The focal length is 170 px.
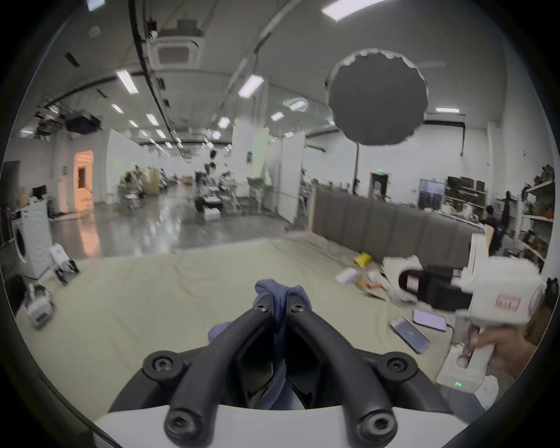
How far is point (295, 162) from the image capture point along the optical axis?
2850 millimetres

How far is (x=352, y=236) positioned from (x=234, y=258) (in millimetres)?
705

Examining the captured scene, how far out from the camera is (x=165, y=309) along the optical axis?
41.6 cm

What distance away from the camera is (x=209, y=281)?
617 mm

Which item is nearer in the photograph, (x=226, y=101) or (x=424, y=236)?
(x=424, y=236)

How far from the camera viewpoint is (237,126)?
16.887 ft

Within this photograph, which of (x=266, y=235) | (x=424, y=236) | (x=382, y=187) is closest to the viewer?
(x=424, y=236)

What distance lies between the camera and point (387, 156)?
6.80 meters

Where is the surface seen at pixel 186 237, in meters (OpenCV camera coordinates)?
(-1.447, 0.207, 2.280)

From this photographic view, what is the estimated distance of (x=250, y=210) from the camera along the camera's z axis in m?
4.19

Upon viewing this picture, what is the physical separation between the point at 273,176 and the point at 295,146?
3.600ft

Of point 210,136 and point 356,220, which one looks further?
point 210,136

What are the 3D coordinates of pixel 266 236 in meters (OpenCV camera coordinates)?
(-0.214, 0.195, 2.547)

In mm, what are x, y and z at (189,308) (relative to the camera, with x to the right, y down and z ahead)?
(-301, 278, 450)

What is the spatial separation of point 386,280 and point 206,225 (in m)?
2.95

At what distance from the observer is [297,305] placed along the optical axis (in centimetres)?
9.0

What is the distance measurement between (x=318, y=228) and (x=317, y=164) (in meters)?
8.01

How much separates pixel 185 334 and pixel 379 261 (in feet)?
3.10

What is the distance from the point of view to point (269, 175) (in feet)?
13.08

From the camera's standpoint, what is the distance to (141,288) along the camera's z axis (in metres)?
0.47

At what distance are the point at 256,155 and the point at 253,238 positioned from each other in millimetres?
2582

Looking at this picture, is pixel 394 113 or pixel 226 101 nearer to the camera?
pixel 394 113

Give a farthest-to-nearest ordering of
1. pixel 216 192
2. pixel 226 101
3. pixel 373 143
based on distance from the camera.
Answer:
pixel 226 101 > pixel 216 192 > pixel 373 143
